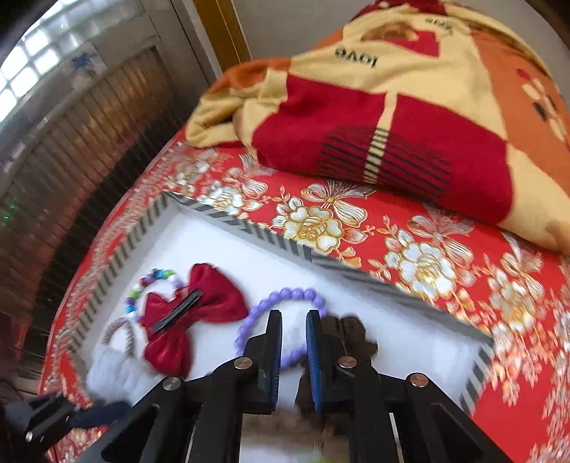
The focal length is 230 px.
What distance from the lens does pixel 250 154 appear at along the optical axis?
0.282m

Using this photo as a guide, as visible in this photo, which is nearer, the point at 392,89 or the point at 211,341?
the point at 211,341

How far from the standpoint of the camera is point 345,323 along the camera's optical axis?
139 mm

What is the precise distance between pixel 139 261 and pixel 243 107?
0.238 m

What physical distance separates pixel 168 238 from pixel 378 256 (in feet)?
0.710

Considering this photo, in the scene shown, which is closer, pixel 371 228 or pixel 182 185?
pixel 371 228

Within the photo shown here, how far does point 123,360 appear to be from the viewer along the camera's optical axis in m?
0.133

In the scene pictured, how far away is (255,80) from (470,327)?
0.352 metres

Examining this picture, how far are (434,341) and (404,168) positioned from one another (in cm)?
14.2

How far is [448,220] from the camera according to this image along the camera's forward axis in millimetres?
182

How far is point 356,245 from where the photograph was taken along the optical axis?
0.624ft

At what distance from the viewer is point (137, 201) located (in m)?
0.305

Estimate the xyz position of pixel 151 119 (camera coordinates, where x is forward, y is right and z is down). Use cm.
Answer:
(42.3, -30.0, -26.6)

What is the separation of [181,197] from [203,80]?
0.466 meters

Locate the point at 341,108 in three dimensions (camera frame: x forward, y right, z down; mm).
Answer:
(225, 60, -137)

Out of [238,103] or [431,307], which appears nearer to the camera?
[431,307]

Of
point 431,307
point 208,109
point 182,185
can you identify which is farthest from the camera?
point 208,109

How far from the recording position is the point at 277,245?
0.180 m

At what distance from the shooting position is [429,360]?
0.124 metres

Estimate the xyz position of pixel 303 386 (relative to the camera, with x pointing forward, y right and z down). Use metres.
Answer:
(0.122, 0.012, 0.096)

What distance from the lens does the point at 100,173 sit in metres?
0.356

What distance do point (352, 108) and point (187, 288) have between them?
244mm

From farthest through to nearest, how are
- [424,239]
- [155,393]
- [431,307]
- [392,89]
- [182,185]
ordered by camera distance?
1. [182,185]
2. [392,89]
3. [424,239]
4. [431,307]
5. [155,393]
